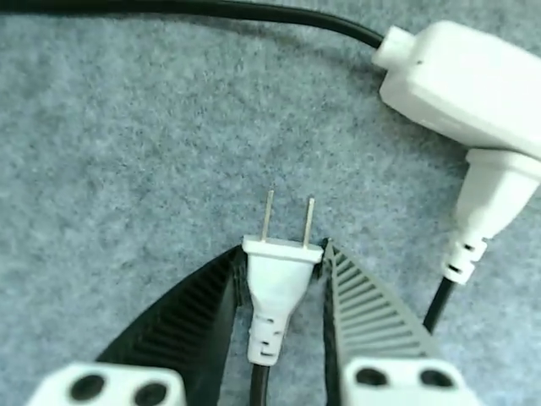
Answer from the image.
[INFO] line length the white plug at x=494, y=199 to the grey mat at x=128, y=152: 0.130 meters
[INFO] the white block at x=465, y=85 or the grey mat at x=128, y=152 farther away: The grey mat
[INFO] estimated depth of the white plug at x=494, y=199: 0.121 meters
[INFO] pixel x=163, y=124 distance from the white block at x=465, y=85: 0.104 meters
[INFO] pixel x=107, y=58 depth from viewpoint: 0.142 meters
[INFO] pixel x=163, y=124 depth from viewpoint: 0.146 meters
